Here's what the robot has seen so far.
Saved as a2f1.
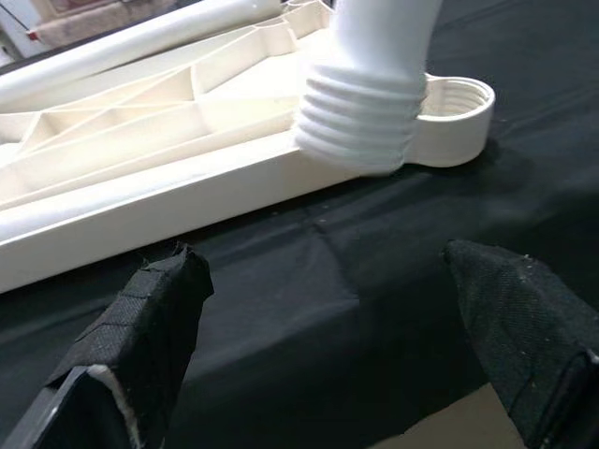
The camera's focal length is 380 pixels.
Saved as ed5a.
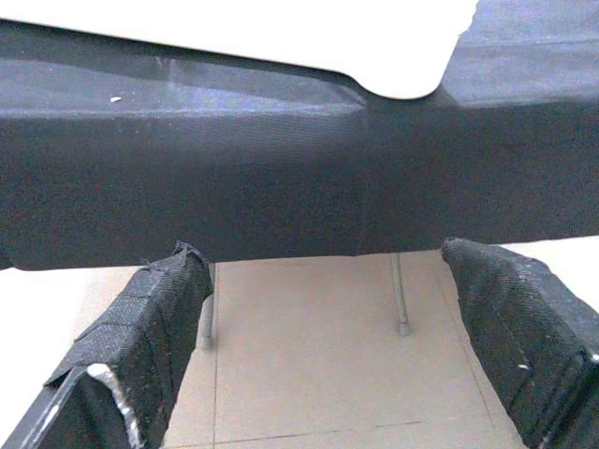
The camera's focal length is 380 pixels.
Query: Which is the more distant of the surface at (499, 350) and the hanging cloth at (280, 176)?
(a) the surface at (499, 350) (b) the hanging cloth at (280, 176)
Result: b
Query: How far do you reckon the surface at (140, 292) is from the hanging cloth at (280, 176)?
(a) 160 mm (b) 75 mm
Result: a
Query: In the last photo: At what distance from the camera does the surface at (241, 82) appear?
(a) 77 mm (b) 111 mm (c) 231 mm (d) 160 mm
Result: c
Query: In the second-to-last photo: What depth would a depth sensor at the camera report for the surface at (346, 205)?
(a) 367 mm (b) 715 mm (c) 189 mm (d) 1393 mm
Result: c
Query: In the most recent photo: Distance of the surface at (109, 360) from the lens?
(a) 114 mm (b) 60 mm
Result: b
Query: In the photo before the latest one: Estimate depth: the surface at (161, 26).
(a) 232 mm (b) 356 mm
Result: b
